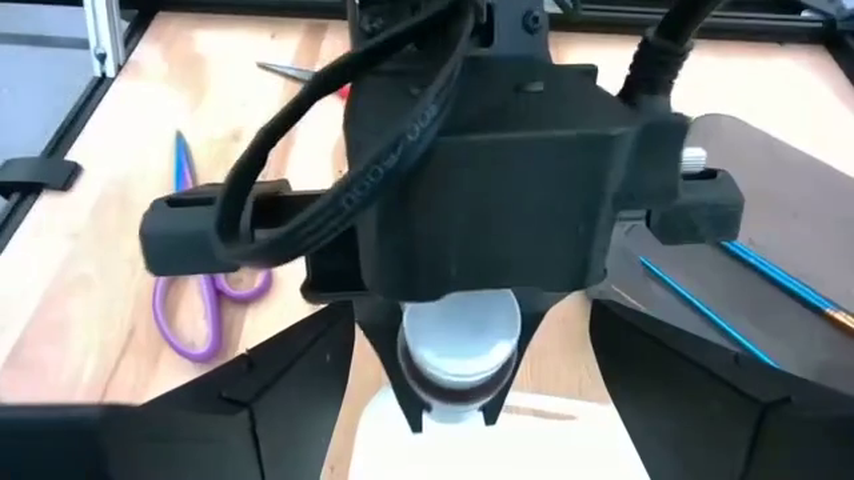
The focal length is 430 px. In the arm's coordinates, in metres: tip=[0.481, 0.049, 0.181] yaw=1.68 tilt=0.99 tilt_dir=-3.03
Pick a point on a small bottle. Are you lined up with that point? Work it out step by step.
Small bottle: at (459, 338)
Where the gripper would land if lowered straight down: (471, 314)
Offset right in the picture ≈ -0.004 m
Offset up in the picture ≈ -0.005 m
Picture right, in the arm's axes = (cos(yaw), sin(yaw)) = (cos(1.68), sin(1.68)) = (-0.109, 0.994)
Picture up, in the arm's axes = (-sin(yaw), cos(yaw)) = (-0.994, -0.109)
Move = offset right · picture right + offset up · picture up = -0.004 · (-0.109, 0.994) + (-0.005) · (-0.994, -0.109) = (0.005, -0.003) m
Target = tip + move = (0.481, 0.049) + (0.005, -0.003) = (0.486, 0.046) m
Distance to move = √(0.005² + (-0.003)²) = 0.006 m
Lined up (within 0.02 m)? 0.006 < 0.02, so yes
